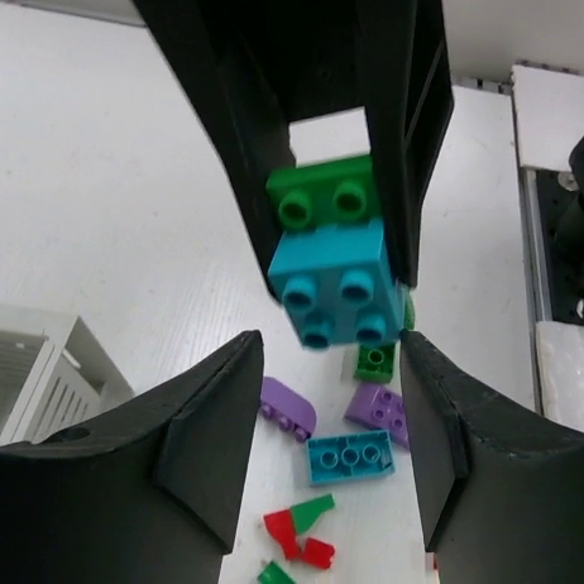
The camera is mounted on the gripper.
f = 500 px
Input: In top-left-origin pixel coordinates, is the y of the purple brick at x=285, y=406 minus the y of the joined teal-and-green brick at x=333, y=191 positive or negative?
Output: Positive
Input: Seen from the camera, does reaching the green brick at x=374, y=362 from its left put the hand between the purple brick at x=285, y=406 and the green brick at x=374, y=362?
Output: Yes
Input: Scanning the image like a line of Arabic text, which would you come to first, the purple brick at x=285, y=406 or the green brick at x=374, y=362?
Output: The green brick
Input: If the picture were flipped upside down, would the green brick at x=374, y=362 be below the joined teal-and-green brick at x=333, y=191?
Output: No
